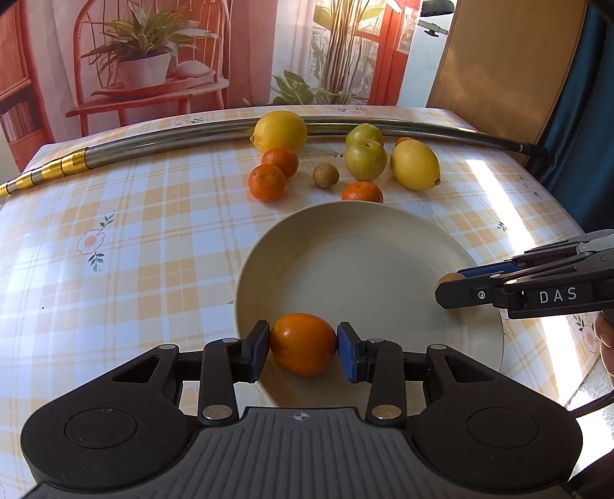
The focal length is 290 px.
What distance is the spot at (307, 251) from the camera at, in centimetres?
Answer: ~22.9 centimetres.
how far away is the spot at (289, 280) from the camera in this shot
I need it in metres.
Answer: ~0.212 metres.
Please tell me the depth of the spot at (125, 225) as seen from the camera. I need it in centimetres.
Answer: ~23.5 centimetres.
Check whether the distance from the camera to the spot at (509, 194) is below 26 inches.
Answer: Yes.
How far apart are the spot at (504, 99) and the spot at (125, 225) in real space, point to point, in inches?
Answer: ~31.5 inches.
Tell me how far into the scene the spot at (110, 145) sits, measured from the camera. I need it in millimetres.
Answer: ~281 millimetres.
